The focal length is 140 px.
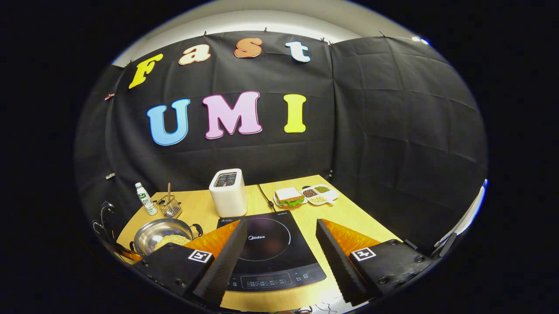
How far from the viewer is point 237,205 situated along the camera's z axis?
513 millimetres

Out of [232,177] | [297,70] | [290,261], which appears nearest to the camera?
[290,261]

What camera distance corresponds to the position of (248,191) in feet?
2.485

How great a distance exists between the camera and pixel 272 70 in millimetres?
771

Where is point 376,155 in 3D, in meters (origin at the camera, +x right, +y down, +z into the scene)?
(0.633, -0.038, 0.772)

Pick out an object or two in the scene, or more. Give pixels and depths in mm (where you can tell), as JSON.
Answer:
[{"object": "pot", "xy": [159, 235]}, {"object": "divided dish", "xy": [320, 194], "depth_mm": 624}, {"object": "sandwich plate", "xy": [288, 197], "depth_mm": 582}, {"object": "white toaster", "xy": [226, 192], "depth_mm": 483}, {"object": "cooktop", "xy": [266, 248], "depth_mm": 305}]

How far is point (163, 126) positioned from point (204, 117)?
0.306 meters

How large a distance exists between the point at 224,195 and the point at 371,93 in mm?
1061

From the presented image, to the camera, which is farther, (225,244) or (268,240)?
(268,240)

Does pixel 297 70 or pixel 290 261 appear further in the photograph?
pixel 297 70

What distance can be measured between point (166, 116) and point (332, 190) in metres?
1.098

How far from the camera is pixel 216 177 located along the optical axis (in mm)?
584

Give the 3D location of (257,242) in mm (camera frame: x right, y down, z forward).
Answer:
(-64, 261, 333)

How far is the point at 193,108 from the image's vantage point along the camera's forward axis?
27.45 inches

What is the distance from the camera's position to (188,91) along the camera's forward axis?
25.40 inches

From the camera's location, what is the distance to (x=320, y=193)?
0.627 meters

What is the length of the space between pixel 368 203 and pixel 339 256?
1.031 m

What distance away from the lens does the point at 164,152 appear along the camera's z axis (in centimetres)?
70.6
